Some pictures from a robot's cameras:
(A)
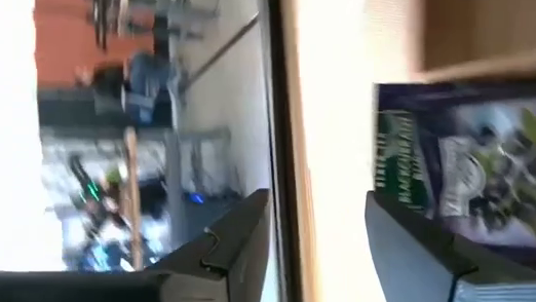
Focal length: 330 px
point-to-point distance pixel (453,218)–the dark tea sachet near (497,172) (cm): 2
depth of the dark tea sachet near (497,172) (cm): 11
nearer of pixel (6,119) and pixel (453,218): pixel (453,218)
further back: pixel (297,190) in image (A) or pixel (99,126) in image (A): pixel (99,126) in image (A)
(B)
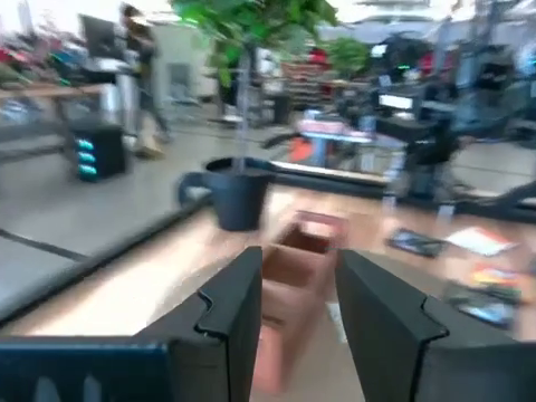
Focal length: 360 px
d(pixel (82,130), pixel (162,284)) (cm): 346
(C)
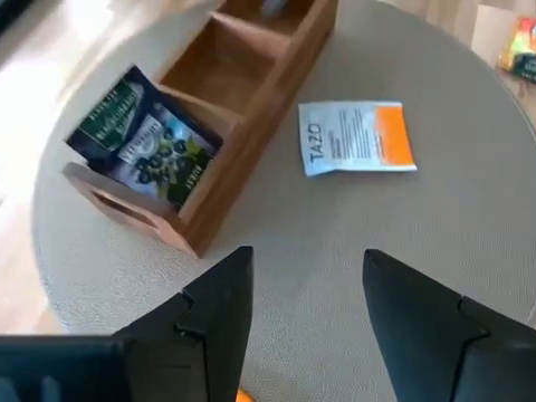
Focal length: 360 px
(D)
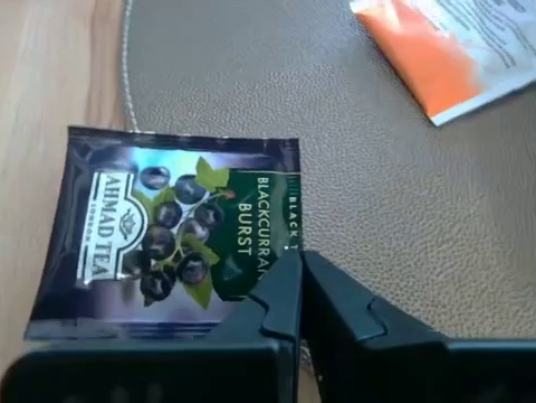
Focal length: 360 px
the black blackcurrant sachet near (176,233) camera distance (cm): 11
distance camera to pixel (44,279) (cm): 10
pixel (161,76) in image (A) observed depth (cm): 389
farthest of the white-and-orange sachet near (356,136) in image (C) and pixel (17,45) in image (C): pixel (17,45) in image (C)
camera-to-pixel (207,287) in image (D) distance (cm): 10
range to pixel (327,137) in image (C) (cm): 27
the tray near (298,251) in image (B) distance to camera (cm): 43
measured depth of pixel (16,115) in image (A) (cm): 338
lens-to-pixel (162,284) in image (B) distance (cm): 45
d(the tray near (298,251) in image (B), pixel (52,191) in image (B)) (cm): 343
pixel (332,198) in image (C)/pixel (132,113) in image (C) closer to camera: pixel (132,113) in image (C)
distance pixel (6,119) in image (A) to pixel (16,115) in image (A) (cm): 8
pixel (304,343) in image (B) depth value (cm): 35
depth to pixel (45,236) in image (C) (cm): 26
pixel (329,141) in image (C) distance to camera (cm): 27
